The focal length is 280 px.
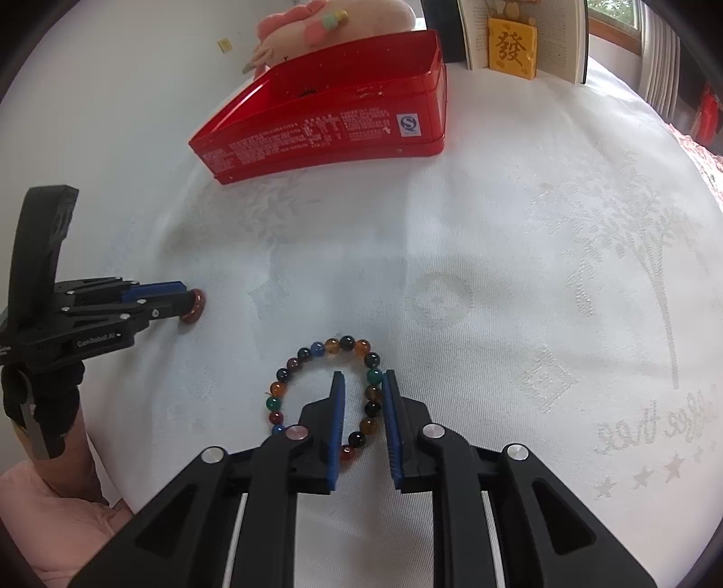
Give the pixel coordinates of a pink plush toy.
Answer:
(334, 22)

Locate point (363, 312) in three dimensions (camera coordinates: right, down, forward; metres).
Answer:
(0.001, 0.002, 0.147)

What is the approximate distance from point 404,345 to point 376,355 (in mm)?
15

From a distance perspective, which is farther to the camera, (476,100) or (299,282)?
(476,100)

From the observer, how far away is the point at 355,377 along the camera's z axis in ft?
0.43

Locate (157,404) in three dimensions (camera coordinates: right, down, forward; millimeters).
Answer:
(-162, 76, 166)

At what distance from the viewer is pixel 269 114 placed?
0.17 m

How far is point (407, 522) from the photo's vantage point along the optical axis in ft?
0.31

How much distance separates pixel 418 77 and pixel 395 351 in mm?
169

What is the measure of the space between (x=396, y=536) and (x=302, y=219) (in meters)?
0.20

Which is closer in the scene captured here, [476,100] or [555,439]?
[555,439]

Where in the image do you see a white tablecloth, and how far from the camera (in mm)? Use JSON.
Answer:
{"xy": [519, 235], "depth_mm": 136}

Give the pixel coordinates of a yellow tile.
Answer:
(513, 47)

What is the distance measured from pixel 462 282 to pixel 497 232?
0.04 metres

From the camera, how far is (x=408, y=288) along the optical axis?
0.474 feet

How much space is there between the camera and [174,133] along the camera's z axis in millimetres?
702

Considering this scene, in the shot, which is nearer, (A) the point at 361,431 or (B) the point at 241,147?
(A) the point at 361,431

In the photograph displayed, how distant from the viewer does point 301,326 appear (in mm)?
155

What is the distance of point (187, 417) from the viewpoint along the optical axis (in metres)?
0.15

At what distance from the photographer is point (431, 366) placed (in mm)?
124

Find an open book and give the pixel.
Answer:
(556, 40)
